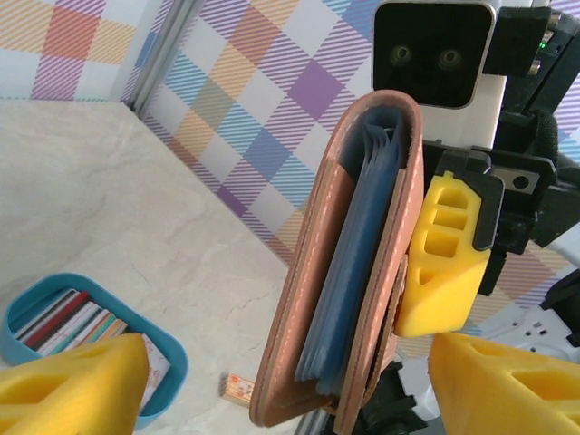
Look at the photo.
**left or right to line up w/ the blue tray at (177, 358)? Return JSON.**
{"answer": "left"}

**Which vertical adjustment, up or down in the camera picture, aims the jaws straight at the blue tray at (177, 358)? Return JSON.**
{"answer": "down"}

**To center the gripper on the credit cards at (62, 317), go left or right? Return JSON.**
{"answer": "left"}

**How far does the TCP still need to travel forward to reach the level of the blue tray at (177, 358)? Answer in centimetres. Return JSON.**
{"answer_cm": 23.9}

